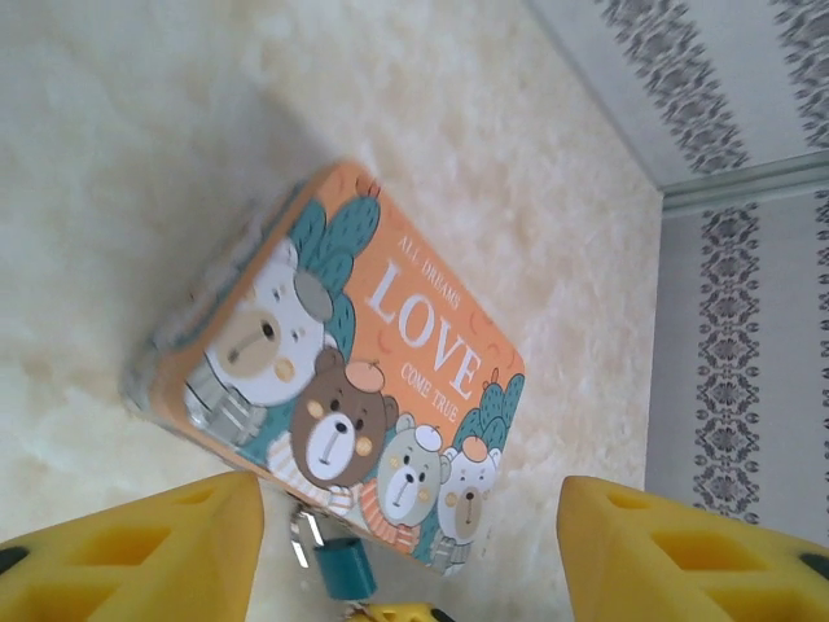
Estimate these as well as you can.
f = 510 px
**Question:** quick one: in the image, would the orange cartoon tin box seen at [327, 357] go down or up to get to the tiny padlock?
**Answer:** Down

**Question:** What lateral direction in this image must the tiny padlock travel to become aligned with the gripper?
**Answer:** Right

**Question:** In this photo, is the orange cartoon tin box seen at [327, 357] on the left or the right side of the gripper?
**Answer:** Left

